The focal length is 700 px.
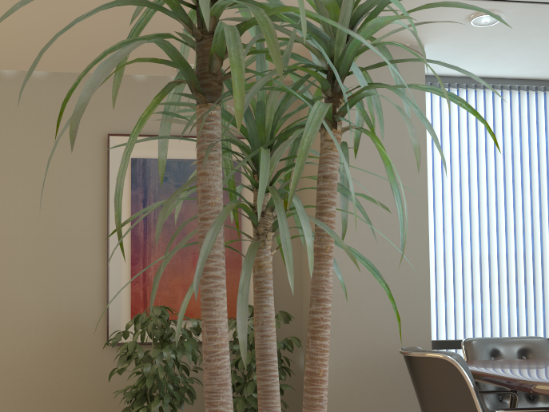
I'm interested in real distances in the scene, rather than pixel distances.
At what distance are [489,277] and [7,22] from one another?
431 cm

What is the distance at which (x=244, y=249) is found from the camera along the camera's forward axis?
5.95 metres

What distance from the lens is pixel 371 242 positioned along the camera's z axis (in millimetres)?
5174

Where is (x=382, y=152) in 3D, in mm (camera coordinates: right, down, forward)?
(212, -103, 1394)

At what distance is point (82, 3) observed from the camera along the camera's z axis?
470 cm

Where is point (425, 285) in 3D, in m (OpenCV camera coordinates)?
(1.12, 0.59, 5.18)

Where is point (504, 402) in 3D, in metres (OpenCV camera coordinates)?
(1.43, 1.22, 4.29)

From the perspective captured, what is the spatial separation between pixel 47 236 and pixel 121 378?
51.2 inches

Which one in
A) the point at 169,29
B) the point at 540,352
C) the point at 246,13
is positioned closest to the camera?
the point at 246,13

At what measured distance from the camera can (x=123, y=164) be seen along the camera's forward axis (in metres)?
1.35

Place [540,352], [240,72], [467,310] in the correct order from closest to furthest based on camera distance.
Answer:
[240,72] < [540,352] < [467,310]

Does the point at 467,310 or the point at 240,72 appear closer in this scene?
the point at 240,72

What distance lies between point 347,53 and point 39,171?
5019mm

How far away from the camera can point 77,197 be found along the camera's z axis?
5846mm

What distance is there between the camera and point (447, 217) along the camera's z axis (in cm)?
609

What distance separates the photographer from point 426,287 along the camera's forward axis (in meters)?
5.18

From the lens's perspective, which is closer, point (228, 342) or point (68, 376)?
point (228, 342)

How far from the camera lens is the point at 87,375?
222 inches

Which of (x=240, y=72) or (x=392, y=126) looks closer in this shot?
(x=240, y=72)

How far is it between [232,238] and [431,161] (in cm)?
184

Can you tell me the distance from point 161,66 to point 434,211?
2.60 metres

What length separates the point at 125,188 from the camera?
589cm

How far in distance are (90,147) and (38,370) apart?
1870 mm
